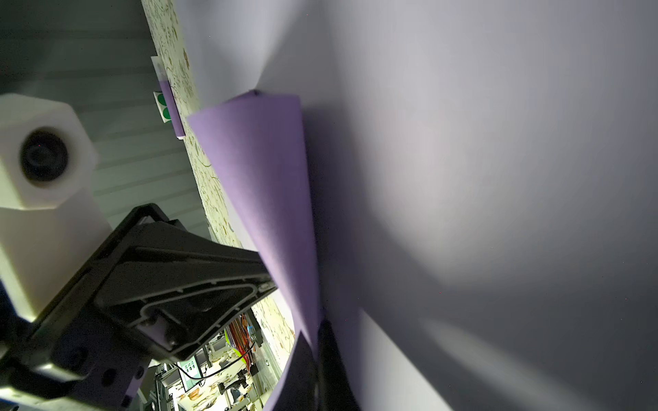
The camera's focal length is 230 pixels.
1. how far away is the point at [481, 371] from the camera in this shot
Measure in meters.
0.057 meters.
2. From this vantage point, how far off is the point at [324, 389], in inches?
2.4 inches.
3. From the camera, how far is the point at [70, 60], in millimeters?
410 millimeters.
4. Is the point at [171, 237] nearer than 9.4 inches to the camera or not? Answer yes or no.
Yes.
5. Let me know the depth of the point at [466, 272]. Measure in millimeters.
52 millimeters.
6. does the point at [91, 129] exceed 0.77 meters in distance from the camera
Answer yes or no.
No.
